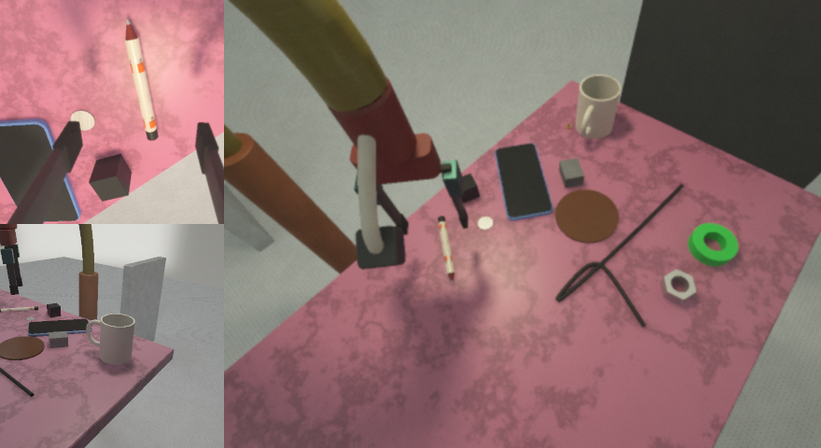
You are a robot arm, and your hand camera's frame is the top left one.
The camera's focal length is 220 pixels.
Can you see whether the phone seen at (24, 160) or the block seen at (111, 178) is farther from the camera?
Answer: The phone is farther.
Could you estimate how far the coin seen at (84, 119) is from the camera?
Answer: I'd estimate 23.4 cm.
